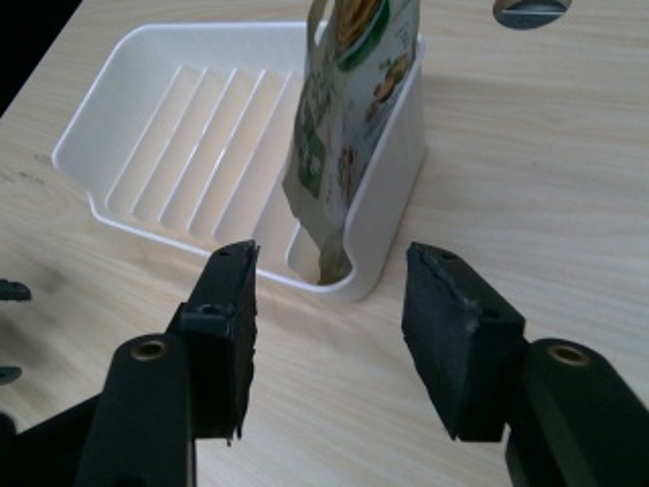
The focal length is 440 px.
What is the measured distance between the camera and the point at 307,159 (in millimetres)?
153

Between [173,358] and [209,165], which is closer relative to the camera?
[173,358]

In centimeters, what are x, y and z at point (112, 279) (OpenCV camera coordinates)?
(-17.7, 3.0, 35.3)

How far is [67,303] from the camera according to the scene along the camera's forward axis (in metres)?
0.36

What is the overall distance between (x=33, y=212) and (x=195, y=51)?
255mm

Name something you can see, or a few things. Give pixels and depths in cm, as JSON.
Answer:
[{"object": "white tray", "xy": [163, 130], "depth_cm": 31.0}]

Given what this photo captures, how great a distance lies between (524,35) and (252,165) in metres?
0.21

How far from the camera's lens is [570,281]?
0.805ft

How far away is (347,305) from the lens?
279mm

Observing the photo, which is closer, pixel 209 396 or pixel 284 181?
pixel 209 396

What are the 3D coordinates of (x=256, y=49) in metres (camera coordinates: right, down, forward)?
(-0.045, -0.128, 0.287)

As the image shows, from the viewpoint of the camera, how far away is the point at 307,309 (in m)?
0.29

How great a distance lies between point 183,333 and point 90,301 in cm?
33.4

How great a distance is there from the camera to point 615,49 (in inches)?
11.35

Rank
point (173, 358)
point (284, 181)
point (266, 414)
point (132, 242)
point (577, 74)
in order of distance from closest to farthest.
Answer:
point (173, 358) < point (284, 181) < point (266, 414) < point (577, 74) < point (132, 242)

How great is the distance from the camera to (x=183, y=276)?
330 millimetres

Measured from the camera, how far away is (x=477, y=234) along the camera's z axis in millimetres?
271

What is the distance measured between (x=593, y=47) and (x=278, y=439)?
31.4cm
